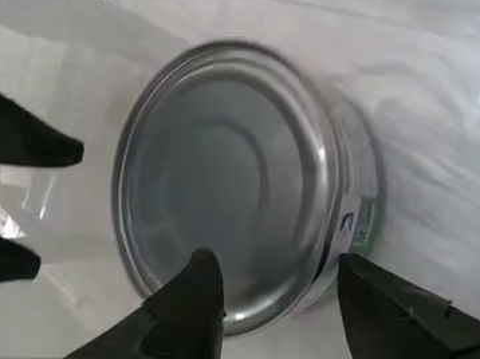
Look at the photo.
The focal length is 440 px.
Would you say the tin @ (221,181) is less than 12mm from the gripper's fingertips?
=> No
